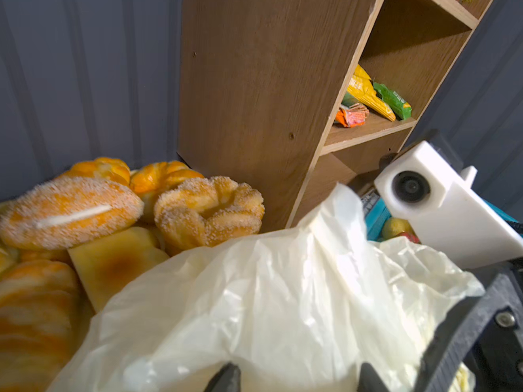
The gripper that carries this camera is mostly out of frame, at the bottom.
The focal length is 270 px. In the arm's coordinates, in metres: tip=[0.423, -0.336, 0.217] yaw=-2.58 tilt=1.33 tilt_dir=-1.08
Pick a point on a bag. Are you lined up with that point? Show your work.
Bag: at (304, 301)
Spot straight below the gripper: (295, 381)
Error right in the picture ≈ -0.006 m (measured in the arm's xy plane; from this camera angle, the point appears right of the landing spot)
Error up in the picture ≈ 0.011 m
Picture right, in the arm's axes = (cos(yaw), sin(yaw)) = (cos(-2.58), sin(-2.58)) = (-0.846, -0.533)
Picture up, in the arm's axes = (-sin(yaw), cos(yaw)) = (0.533, -0.846)
Move = error right · picture right + error up · picture up = -0.006 · (-0.846, -0.533) + 0.011 · (0.533, -0.846) = (0.011, -0.006) m
New position = tip + move = (0.423, -0.336) + (0.011, -0.006) = (0.434, -0.342) m
Distance to move = √(0.011² + (-0.006)²) = 0.013 m
Lined up (within 0.02 m)? 0.013 < 0.02, so yes
